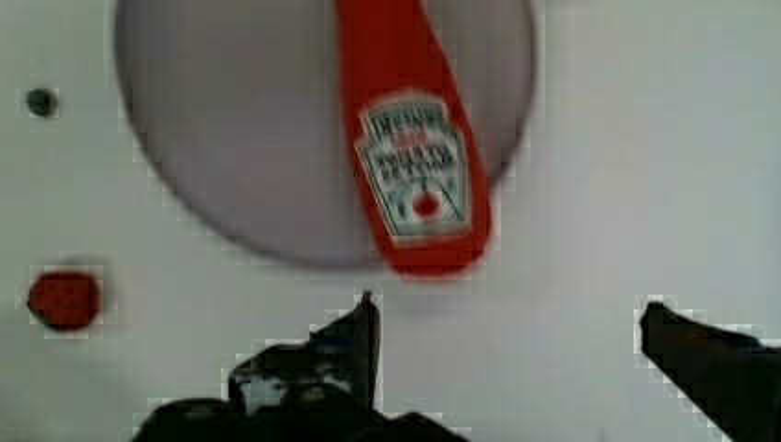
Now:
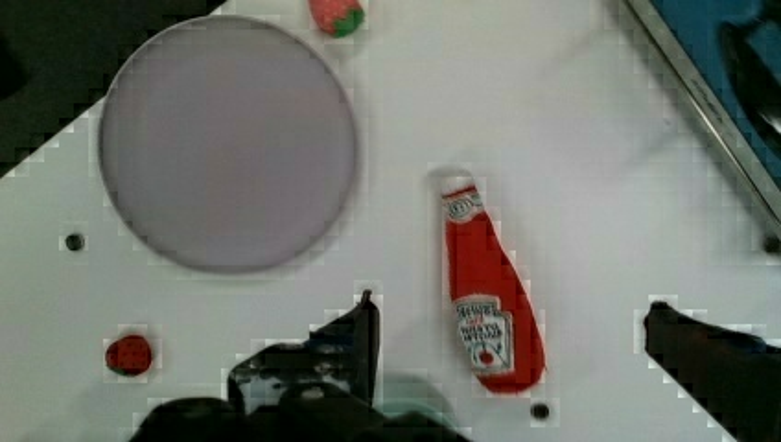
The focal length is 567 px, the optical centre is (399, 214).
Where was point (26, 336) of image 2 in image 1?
out of view
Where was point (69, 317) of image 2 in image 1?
out of view
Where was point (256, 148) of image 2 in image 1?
out of view
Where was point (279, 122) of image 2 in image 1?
out of view
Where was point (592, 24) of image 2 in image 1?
out of view
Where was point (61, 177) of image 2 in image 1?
out of view
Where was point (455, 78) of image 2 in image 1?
out of view
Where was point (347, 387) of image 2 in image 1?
on the gripper
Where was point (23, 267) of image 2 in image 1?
out of view
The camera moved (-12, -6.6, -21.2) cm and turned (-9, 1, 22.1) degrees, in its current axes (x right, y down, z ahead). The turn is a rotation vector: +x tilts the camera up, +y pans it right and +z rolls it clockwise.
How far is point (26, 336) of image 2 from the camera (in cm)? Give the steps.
Same point in image 1: out of view, so can't triangulate
Depth by eye ≈ 52.8 cm
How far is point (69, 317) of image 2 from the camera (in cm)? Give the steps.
Same point in image 1: out of view, so can't triangulate
Depth by eye ≈ 52.7 cm
